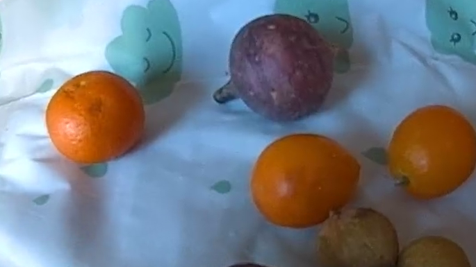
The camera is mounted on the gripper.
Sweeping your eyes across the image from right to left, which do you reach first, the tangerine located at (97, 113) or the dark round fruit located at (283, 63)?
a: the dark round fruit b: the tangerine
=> a
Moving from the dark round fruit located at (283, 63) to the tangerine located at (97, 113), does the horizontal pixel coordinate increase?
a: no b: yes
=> a
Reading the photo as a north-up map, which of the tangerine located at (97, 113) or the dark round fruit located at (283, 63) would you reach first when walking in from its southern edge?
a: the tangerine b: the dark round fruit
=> a
